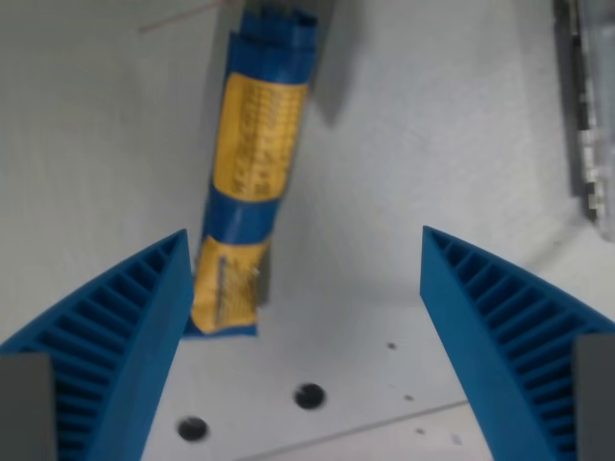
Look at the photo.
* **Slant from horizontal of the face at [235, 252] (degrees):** 9
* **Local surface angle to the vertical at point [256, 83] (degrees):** 65
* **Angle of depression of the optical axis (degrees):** 66
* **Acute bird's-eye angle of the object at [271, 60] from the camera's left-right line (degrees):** 78
